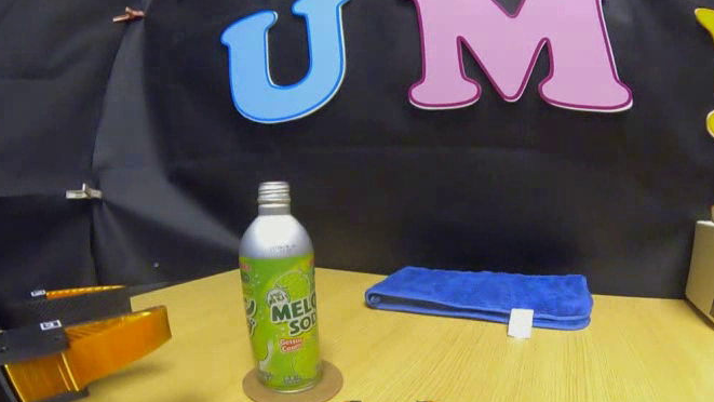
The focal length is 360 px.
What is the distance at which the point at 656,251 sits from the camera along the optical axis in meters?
0.46

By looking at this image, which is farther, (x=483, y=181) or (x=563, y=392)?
(x=483, y=181)

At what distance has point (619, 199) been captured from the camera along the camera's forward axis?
0.48 meters

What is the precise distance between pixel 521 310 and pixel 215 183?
2.767 feet

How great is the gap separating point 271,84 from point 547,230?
693 mm

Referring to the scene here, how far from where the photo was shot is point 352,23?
653mm

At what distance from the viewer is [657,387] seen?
19.4 centimetres

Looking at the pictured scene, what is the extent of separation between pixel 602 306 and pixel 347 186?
1.868 ft

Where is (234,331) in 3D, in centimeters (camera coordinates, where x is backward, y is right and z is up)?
(-43.0, -17.4, -19.7)

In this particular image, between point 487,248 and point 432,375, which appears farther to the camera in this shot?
point 487,248

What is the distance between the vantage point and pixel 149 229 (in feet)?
3.02

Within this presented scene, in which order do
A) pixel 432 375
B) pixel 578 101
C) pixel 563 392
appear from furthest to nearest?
pixel 578 101 > pixel 432 375 > pixel 563 392

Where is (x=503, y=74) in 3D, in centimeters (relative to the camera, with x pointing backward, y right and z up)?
(-54.0, 24.8, 26.5)

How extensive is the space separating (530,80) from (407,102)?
0.768 ft

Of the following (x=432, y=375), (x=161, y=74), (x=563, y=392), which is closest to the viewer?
(x=563, y=392)

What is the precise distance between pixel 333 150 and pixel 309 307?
0.51 meters

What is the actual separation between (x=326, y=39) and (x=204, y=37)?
429 millimetres

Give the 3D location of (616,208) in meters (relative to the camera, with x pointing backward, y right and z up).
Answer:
(-0.490, 0.452, 0.007)

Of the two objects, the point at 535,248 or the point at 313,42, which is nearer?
the point at 535,248

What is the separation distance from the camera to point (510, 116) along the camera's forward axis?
1.822ft

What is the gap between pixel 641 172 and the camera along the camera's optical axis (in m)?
0.45

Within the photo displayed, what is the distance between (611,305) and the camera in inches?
18.05

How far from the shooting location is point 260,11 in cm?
74.6
